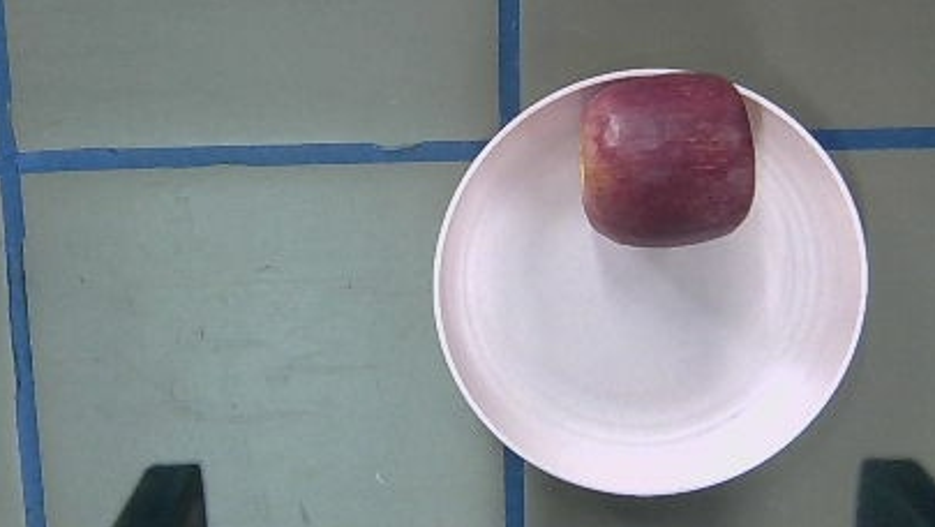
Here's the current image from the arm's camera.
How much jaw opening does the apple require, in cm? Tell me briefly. About 7.0 cm across.
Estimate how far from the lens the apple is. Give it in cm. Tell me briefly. 43.5 cm or so.
